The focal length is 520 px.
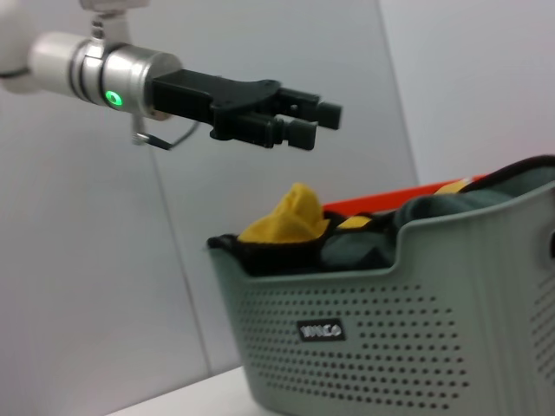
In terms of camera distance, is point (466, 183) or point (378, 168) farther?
point (378, 168)

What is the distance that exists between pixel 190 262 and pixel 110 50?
0.353 meters

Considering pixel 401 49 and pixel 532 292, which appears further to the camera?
pixel 401 49

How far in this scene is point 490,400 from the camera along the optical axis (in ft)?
1.364

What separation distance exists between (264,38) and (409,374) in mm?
539

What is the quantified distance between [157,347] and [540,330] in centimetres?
50.5

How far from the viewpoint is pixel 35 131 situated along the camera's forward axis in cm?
68.4

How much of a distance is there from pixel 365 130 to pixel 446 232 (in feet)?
1.589

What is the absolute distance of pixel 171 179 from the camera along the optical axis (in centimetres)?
75.0

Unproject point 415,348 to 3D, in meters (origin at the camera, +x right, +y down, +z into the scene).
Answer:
(0.109, 0.115, 0.436)

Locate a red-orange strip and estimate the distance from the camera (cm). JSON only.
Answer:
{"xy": [390, 196], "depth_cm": 70.3}

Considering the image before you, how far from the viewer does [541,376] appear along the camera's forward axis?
0.421 m

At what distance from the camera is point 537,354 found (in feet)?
1.372

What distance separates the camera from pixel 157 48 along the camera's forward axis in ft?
2.419

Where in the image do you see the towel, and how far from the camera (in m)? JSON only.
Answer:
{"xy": [298, 221], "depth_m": 0.554}

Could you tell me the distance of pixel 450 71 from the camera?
72.4cm

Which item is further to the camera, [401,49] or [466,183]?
[401,49]

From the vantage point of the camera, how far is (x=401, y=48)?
0.828m

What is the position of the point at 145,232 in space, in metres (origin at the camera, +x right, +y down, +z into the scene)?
(-0.193, 0.033, 0.735)
